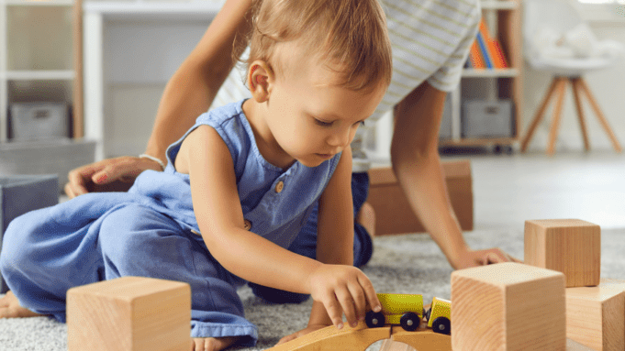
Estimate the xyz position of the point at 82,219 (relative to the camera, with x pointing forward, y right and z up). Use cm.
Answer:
(88, -27, -5)

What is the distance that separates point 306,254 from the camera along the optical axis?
1006 millimetres

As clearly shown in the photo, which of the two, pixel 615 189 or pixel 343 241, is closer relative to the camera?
pixel 343 241

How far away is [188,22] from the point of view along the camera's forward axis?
11.8ft

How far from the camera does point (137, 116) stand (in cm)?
373

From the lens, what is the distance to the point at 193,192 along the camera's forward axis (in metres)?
0.72

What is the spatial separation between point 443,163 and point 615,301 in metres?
0.87

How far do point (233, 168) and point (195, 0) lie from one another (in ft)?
9.90

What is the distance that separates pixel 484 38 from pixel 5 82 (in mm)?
2221

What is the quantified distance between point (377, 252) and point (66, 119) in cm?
228

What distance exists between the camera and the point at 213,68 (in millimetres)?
1009

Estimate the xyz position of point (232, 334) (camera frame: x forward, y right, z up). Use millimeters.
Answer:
(737, -80, -160)

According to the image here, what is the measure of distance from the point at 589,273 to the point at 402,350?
0.20 m

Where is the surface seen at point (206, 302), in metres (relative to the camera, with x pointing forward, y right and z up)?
(0.77, -0.11, -0.13)

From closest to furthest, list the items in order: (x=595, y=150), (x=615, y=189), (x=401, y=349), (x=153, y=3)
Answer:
(x=401, y=349), (x=615, y=189), (x=153, y=3), (x=595, y=150)

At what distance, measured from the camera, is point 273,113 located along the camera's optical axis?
27.3 inches

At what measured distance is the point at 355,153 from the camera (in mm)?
1350

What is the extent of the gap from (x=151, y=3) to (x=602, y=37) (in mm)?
2453

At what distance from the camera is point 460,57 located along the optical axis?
3.59ft

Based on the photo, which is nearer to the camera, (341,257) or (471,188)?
(341,257)

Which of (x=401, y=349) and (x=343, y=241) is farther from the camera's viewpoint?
(x=343, y=241)

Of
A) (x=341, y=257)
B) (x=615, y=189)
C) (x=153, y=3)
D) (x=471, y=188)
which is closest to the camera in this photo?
(x=341, y=257)

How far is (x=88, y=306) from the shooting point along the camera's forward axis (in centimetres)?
45
